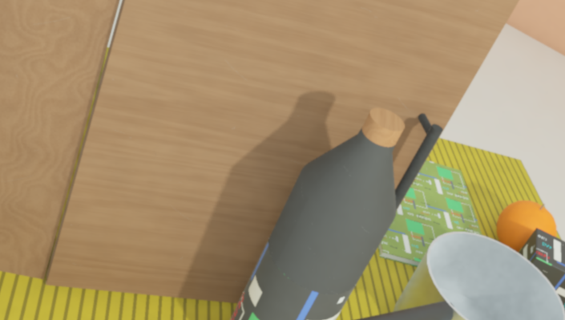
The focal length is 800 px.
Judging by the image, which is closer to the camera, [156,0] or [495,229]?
[156,0]

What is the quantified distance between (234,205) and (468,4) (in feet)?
0.93

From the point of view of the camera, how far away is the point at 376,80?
0.70 meters

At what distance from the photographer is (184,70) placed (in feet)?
2.15

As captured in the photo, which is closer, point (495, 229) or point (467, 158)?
point (495, 229)

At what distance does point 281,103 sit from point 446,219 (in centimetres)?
49.2

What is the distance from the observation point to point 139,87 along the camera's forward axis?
0.66 m

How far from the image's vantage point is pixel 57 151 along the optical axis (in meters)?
0.70

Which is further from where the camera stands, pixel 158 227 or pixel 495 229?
pixel 495 229

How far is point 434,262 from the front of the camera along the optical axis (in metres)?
0.95

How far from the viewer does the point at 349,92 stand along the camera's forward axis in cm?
70.1

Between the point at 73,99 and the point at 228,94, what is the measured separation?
0.420ft

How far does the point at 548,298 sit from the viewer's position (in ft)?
3.01

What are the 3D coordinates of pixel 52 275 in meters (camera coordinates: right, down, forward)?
(-0.221, 0.111, 0.775)

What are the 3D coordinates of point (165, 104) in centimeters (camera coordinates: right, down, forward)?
(-9.8, -4.6, 67.3)

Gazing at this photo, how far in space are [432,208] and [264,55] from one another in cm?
53.3

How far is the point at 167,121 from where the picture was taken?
26.93 inches

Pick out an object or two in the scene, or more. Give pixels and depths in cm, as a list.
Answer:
- pot (475, 291): 98.9 cm
- bottle (321, 240): 64.9 cm
